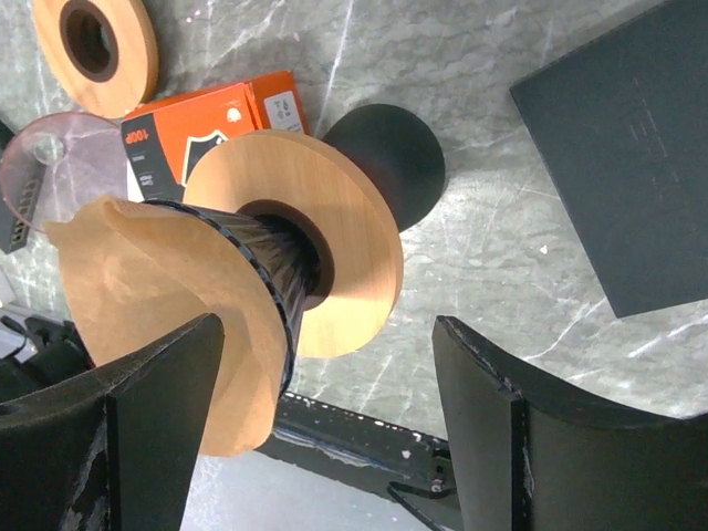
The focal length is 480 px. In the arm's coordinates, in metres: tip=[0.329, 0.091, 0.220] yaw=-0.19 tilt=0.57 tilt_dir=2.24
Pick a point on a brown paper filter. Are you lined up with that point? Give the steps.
Brown paper filter: at (139, 276)
Spot straight below the gripper: (481, 150)
Gap right in the image ≈ -0.093 m
Gap up in the image ≈ -0.012 m
Image right, in the arm's axes = (cos(yaw), sin(yaw)) = (cos(-0.19), sin(-0.19)) = (0.982, -0.189)
Image up, in the arm's axes = (-sin(yaw), cos(yaw)) = (0.189, 0.982)
Move = gap right · image right + gap up · image up = -0.093 · (0.982, -0.189) + (-0.012) · (0.189, 0.982) = (-0.094, 0.006) m
New position = tip + move = (0.329, 0.091) + (-0.094, 0.006) = (0.235, 0.097) m
Length of the move = √((-0.094)² + 0.006²) = 0.094 m
Lined up (within 0.02 m)? 0.094 ≥ 0.02, so no
